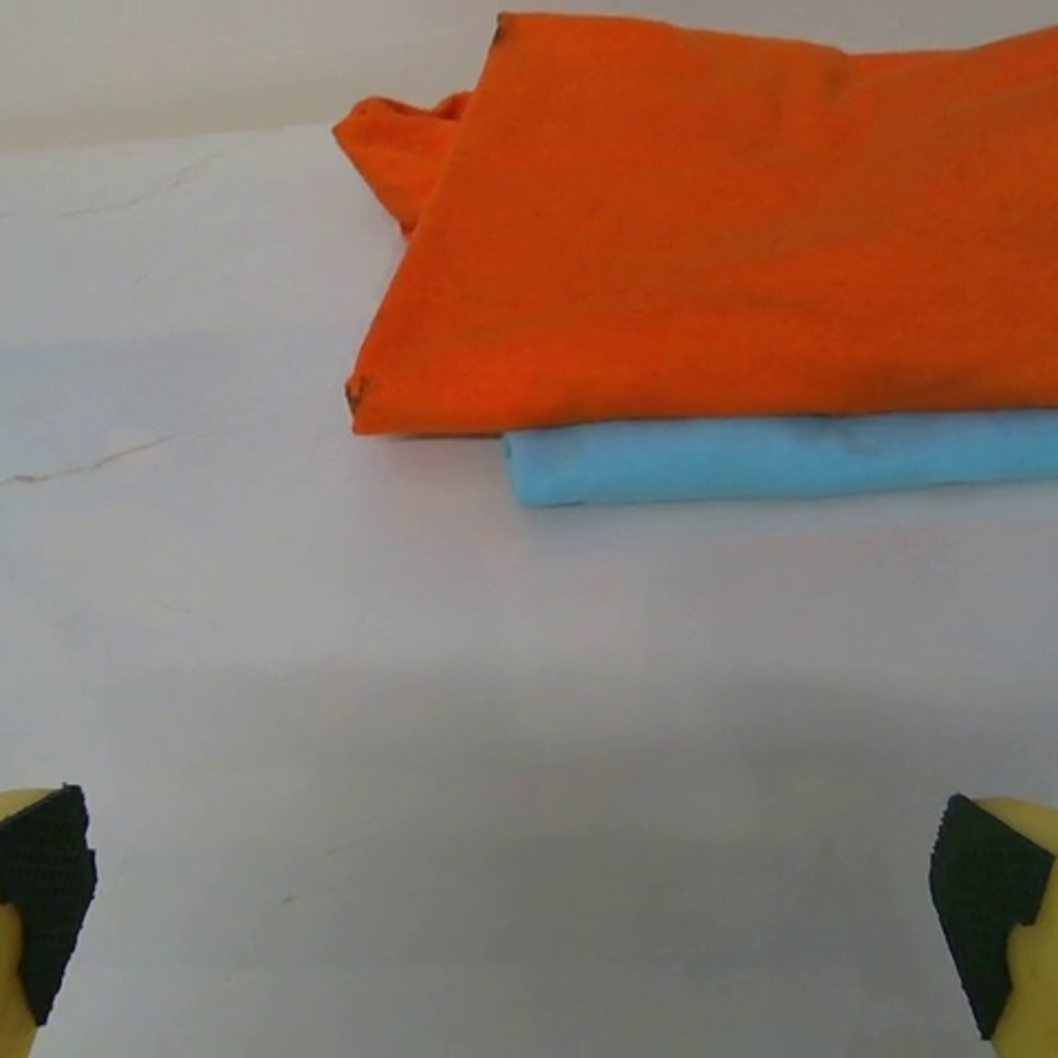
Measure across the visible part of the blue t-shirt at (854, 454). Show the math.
True size ≈ 1.9 cm
Opposite edges: (853, 418), (856, 493)
Apparent size = sqrt((856 - 853)^2 + (493 - 418)^2) = 75 px
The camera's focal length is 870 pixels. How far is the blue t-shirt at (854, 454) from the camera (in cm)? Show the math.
Depth = focal length * true size / apparent size = 870 * 1.9 / 75 = 22.0 cm
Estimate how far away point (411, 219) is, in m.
0.30
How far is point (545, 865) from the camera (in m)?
0.17
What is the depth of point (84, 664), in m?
0.21
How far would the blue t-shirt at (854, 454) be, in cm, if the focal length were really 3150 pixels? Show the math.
Depth = focal length * true size / apparent size = 3150 * 1.9 / 75 = 79.8 cm
